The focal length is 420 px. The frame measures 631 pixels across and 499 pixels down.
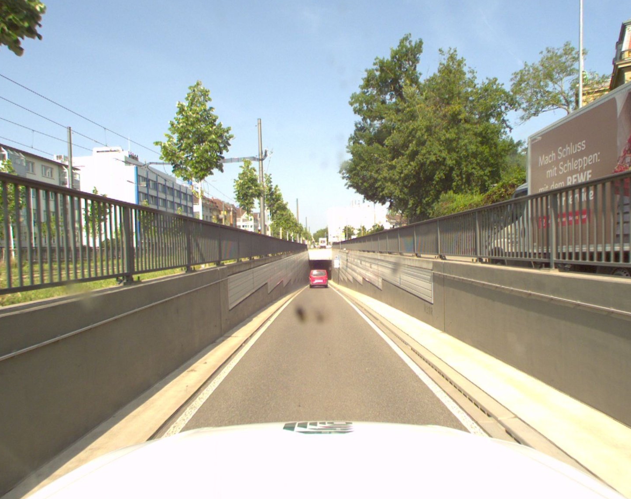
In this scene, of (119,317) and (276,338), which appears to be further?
(276,338)

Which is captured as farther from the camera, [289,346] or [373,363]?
[289,346]

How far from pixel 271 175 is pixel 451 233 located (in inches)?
1029

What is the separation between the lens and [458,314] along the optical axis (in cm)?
827

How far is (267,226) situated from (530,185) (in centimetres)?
2299

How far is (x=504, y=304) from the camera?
6.18 meters

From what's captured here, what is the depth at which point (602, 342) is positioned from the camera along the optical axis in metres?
4.07

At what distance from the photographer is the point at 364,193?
173 ft

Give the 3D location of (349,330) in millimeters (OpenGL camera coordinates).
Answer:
(823, -1955, -10315)

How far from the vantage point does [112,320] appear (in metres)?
4.31

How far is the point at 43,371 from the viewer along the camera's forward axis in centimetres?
323

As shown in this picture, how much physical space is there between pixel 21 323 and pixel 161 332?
2749 millimetres

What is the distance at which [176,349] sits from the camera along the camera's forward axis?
6.27 meters

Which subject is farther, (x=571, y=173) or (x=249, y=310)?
(x=249, y=310)

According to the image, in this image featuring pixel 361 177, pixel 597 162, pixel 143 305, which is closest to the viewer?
pixel 143 305

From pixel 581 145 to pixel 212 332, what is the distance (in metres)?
7.20

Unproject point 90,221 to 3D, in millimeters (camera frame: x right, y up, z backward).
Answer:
(-2372, 282, -4457)

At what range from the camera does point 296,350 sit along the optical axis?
7.73 meters

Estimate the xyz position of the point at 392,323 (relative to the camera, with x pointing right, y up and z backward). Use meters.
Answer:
(2.02, -1.94, -11.12)

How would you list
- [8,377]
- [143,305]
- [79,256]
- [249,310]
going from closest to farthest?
1. [8,377]
2. [79,256]
3. [143,305]
4. [249,310]

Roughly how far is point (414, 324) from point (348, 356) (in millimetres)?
4098

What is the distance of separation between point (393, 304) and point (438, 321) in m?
5.74

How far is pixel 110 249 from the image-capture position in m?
4.84
